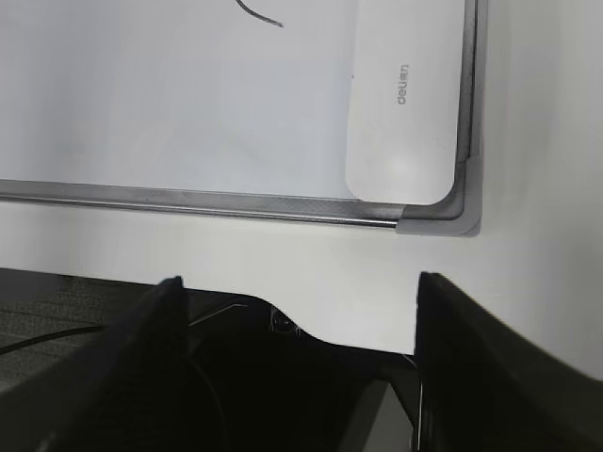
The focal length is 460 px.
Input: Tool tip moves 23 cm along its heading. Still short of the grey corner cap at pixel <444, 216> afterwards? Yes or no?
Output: No
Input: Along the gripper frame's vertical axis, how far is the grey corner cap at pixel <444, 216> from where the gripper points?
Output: Down by 3.9 cm
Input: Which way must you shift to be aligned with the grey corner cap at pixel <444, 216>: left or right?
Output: Right
